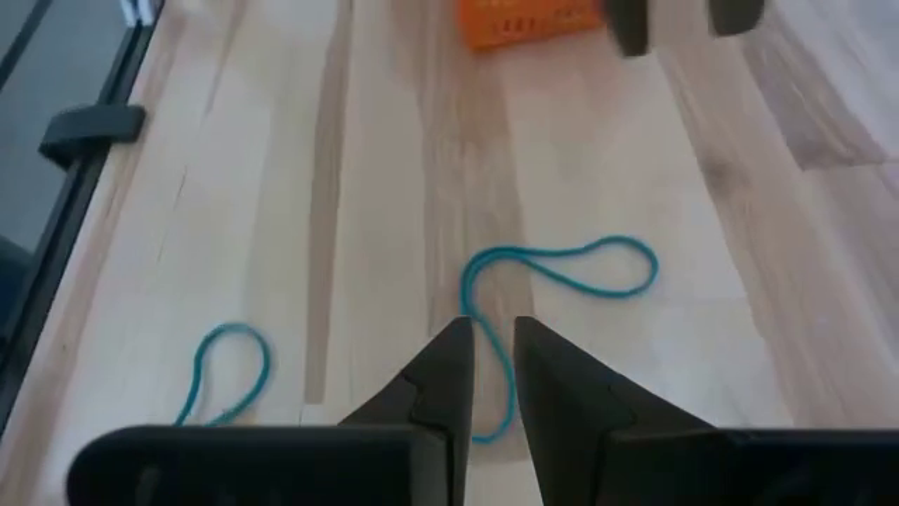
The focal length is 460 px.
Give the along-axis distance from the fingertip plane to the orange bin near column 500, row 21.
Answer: roughly 0.182 meters
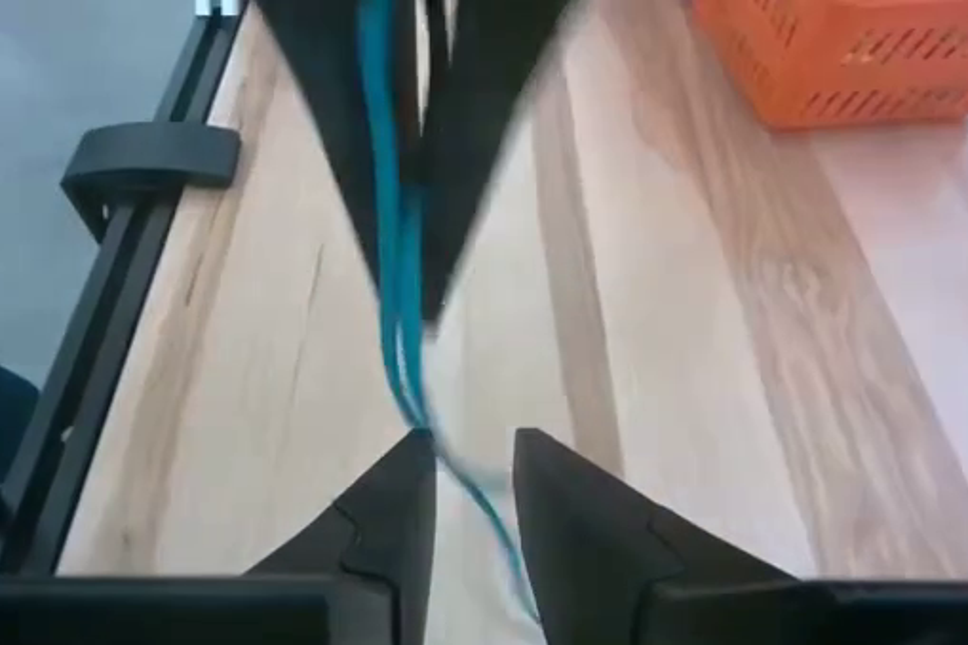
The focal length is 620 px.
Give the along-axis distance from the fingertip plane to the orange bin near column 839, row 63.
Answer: roughly 0.130 meters
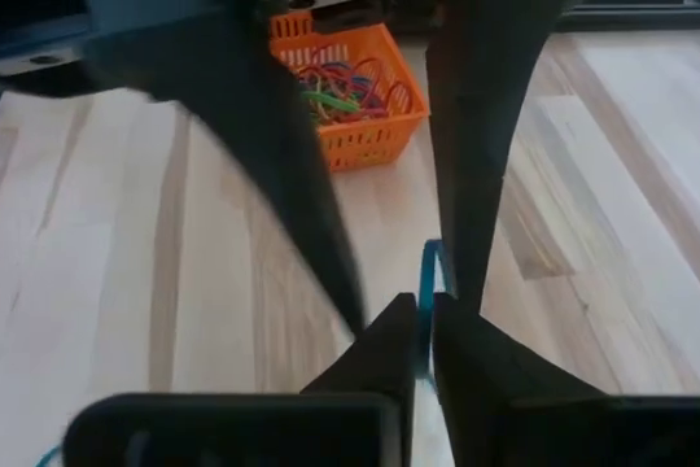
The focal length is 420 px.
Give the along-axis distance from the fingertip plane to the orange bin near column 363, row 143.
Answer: roughly 0.203 meters
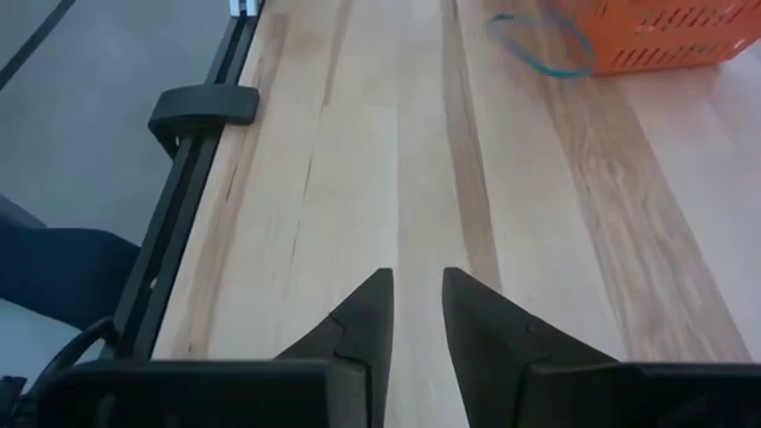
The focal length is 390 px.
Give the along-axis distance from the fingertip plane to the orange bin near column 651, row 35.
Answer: roughly 0.130 meters
